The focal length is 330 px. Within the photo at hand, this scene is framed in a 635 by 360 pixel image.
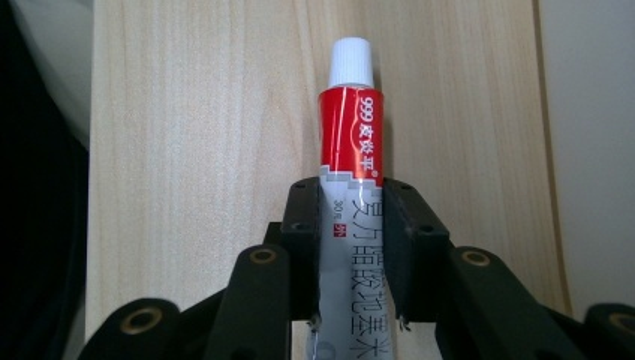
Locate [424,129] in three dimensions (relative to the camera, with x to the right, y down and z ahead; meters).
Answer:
(0.039, -0.018, 0.118)

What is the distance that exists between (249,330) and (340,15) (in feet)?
0.384

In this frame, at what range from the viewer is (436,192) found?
11.5 cm

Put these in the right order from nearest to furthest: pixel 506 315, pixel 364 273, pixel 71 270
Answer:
1. pixel 506 315
2. pixel 364 273
3. pixel 71 270

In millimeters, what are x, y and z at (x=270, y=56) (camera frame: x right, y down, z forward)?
(-18, -47, 124)

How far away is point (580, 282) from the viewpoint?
106 mm

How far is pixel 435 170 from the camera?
0.382 feet

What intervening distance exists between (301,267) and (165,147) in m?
0.078

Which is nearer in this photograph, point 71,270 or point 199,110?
point 199,110

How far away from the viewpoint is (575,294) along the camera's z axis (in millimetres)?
106

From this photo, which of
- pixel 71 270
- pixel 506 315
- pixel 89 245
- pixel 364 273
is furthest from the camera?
pixel 71 270

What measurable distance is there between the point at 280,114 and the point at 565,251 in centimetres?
10.7

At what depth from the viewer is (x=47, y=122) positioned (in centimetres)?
19.4

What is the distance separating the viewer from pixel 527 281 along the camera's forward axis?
0.362ft

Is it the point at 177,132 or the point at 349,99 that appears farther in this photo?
the point at 177,132

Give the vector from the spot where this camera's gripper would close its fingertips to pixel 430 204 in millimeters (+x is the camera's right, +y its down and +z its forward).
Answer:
(31, 2, 2)

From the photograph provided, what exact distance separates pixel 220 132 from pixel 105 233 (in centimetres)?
5.4

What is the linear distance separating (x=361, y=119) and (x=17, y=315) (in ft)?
0.696

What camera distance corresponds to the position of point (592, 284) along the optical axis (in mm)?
106

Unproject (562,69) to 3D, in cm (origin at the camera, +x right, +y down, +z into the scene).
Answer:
(8.9, -4.0, 11.7)

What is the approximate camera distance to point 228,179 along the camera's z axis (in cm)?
11.7

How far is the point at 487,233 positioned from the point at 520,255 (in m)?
0.013

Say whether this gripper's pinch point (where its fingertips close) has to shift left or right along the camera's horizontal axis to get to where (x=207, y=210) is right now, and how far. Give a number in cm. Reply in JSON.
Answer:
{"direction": "left", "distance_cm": 4.8}

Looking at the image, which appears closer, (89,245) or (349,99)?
(349,99)

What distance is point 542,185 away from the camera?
0.115 metres

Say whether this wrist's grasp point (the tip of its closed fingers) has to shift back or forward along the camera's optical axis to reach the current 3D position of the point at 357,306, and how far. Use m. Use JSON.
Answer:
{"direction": "back", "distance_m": 0.036}

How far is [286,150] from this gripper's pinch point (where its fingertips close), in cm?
2.7
